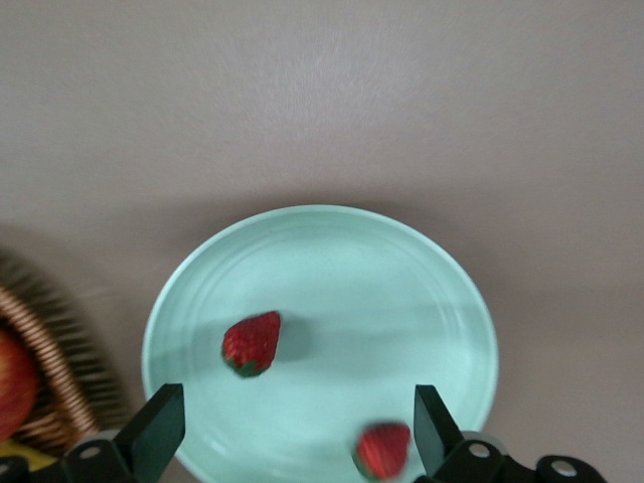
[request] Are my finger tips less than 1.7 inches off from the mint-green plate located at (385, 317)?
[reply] No.
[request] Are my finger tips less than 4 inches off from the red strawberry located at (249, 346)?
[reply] Yes.
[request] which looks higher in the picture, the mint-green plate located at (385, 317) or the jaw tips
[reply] The mint-green plate located at (385, 317).
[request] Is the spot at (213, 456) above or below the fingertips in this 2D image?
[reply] Below.
